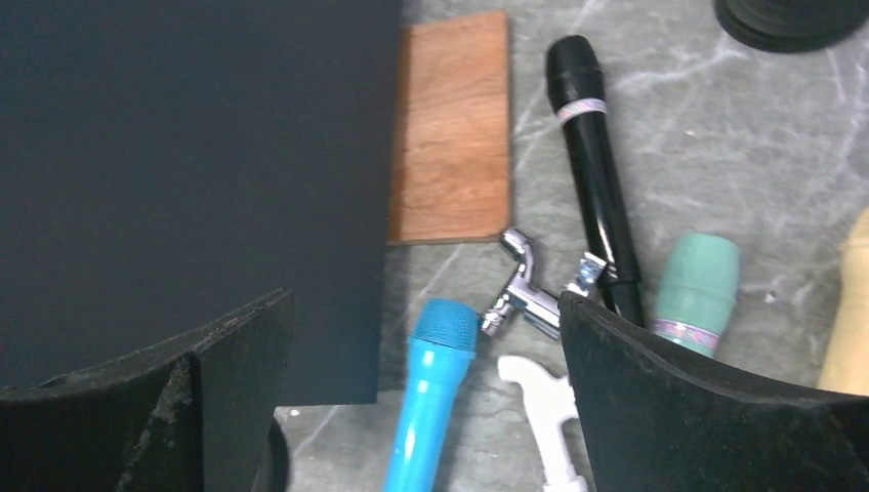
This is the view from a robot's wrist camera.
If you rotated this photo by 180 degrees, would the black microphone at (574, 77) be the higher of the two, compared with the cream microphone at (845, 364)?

no

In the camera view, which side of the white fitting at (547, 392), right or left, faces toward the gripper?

left

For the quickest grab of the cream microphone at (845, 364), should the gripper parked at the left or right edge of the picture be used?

right

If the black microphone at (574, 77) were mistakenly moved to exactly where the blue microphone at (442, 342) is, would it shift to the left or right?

left

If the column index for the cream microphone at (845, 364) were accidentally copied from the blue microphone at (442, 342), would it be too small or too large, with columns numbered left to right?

too small

